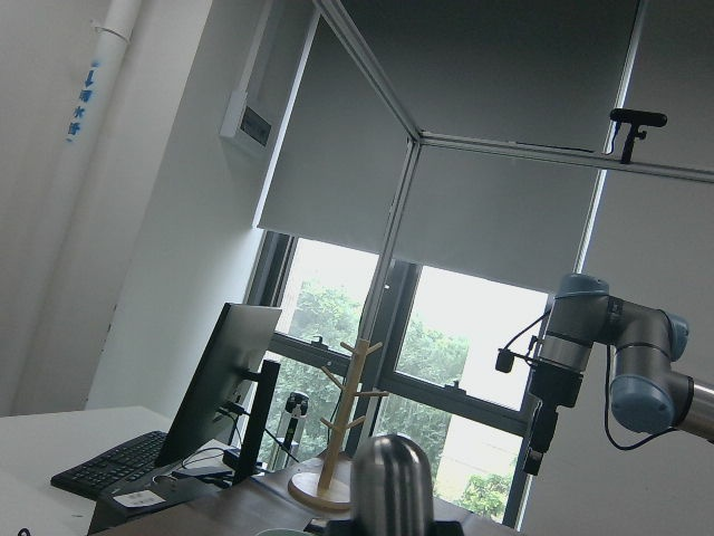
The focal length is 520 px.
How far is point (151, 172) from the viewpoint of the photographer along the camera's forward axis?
89.84 inches

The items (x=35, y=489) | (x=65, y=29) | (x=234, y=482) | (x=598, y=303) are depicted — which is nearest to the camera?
(x=598, y=303)

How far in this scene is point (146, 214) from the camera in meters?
2.276

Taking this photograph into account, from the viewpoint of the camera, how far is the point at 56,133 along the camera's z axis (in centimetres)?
238.3

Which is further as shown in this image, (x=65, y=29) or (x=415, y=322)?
(x=415, y=322)

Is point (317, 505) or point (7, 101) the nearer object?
point (317, 505)

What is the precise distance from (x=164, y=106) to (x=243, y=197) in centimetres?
72.1

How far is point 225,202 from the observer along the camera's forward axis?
278.2cm

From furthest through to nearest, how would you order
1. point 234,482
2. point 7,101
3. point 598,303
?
point 7,101 → point 234,482 → point 598,303

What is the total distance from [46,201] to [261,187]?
1131 millimetres

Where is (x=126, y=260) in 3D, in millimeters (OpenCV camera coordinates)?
(-1000, -45, 2248)

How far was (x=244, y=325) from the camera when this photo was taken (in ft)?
3.664

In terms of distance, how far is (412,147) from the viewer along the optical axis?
4.938 feet

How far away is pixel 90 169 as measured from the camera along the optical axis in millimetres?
2373

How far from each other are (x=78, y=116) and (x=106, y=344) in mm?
1032

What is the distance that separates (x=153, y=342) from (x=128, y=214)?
62.4cm

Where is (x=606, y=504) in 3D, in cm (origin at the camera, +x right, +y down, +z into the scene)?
(106.1, 99.4, 220.7)

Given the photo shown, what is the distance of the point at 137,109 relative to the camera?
235.5 cm

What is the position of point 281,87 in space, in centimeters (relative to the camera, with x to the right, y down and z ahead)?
(-43.9, -106.2, 300.5)

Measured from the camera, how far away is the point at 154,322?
2468 millimetres

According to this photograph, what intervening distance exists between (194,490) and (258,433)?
0.178 meters

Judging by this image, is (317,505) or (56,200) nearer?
(317,505)

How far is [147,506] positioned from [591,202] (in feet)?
7.449
